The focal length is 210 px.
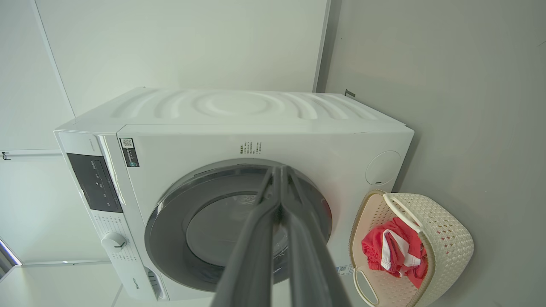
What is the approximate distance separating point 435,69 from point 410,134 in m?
0.152

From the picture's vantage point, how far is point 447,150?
17.43 inches

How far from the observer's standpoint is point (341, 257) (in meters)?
0.667

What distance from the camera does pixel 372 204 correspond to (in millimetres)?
538

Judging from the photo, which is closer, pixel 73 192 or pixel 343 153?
pixel 343 153

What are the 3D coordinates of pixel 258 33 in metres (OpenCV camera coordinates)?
(-0.057, -0.534, 0.841)

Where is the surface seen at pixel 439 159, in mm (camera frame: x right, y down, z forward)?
(371, -16, 461)

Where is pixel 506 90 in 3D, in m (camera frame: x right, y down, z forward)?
(0.392, -0.128, 0.332)

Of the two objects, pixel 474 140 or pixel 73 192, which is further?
pixel 73 192

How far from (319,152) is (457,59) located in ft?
1.073

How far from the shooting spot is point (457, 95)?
0.412m

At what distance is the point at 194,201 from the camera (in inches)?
17.25

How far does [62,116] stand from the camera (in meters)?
0.870

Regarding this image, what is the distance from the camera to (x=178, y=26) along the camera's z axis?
0.794 meters

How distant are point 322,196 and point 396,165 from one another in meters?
0.200

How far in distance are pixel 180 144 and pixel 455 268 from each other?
54.4 centimetres

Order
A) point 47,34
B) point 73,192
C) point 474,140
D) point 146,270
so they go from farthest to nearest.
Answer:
point 73,192
point 47,34
point 146,270
point 474,140

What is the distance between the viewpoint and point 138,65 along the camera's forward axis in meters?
0.840

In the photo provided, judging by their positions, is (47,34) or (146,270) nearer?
(146,270)

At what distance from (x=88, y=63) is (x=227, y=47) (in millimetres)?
555

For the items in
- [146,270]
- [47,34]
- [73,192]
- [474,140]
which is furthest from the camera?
[73,192]

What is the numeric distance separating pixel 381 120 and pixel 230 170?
0.398 meters

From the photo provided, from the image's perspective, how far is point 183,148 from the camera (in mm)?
415
